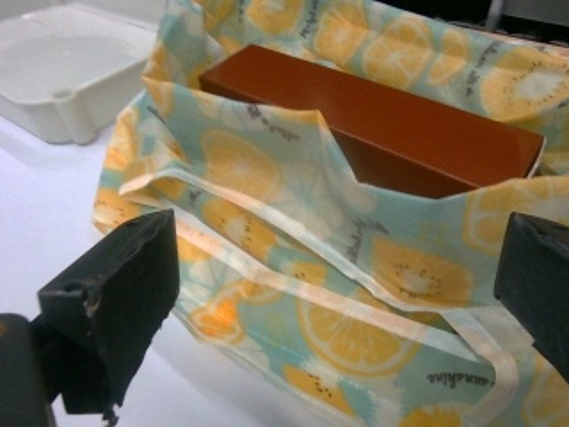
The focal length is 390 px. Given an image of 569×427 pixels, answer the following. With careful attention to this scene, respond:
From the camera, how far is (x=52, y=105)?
26.2 cm

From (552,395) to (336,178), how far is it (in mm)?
102

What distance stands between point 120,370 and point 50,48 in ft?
1.502

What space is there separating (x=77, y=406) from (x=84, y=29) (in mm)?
493

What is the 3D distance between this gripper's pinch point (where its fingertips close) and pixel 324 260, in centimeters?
6.7

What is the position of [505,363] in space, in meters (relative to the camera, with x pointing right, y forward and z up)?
(0.073, 0.123, -0.049)

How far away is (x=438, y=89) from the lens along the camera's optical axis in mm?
216

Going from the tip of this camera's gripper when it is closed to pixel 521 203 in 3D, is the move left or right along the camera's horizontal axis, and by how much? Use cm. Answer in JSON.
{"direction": "right", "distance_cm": 5.8}

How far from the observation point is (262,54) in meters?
0.246

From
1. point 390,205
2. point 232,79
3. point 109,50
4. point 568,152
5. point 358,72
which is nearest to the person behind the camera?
point 390,205

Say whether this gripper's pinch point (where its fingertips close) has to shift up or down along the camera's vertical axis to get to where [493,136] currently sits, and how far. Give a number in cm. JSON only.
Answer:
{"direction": "up", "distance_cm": 4.3}

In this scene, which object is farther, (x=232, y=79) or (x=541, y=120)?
(x=232, y=79)

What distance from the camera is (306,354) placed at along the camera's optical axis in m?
0.163

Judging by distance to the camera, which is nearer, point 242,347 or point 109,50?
point 242,347

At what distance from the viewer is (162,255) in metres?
0.085

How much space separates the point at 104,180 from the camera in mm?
240

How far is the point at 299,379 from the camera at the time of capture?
14.9 cm

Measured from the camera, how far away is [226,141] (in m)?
0.194

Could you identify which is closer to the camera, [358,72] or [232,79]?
[232,79]

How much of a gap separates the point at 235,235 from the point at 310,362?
69 millimetres

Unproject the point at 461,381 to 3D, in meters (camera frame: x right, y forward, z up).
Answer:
(0.065, 0.139, -0.062)

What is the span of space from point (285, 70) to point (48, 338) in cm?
20.2

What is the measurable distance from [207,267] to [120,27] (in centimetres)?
38.1

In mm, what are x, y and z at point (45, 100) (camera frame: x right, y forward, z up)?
(-158, 259, 75)

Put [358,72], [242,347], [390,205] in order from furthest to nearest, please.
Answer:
[358,72] > [242,347] > [390,205]

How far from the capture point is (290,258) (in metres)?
0.180

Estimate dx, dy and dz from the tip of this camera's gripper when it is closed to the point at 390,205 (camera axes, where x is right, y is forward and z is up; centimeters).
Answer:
(2.1, 1.2, 0.9)
